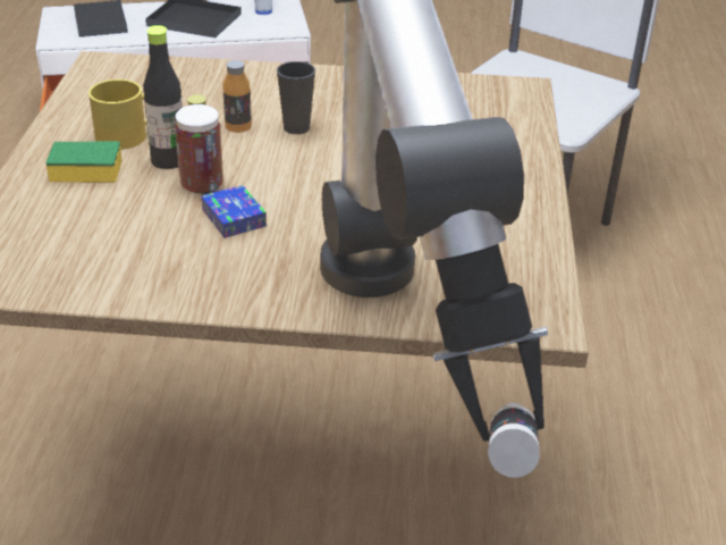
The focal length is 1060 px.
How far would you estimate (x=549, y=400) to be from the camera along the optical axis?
263.2cm

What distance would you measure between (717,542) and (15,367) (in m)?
1.72

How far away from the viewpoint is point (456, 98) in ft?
3.39

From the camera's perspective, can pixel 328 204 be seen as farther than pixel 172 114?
No

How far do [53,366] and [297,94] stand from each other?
123.3 centimetres

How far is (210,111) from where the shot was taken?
1646mm

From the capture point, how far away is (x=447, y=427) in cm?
254.7

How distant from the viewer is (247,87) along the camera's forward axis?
1812mm

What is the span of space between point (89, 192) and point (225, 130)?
28.7 cm

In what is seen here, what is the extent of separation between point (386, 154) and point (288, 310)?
0.51 m

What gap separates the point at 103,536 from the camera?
2257 millimetres

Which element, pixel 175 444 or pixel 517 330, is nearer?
pixel 517 330

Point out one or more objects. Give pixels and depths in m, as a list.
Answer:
- sponge (84, 161): 1.687 m
- bottle (236, 98): 1.810 m
- jar (199, 149): 1.636 m
- box (234, 211): 1.601 m

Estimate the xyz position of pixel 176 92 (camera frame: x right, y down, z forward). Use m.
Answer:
(-0.295, -0.284, 1.678)

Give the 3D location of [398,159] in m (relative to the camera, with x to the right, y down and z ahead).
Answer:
(0.032, -0.101, 0.955)

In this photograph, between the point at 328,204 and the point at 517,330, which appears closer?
the point at 517,330

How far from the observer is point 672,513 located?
7.719 ft

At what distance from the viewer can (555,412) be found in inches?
102.27
